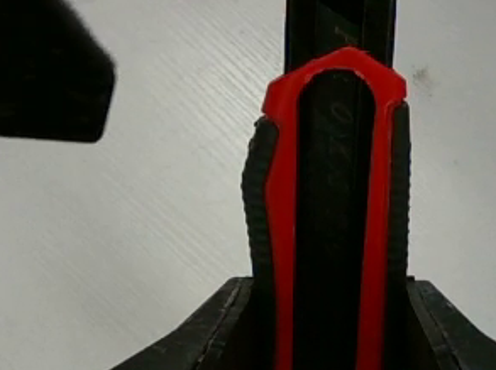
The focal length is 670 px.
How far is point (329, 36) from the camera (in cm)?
12.3
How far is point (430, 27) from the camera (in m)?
0.42
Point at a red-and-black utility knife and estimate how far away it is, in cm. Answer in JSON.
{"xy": [327, 161], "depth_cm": 12.7}
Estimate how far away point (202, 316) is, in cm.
11.5
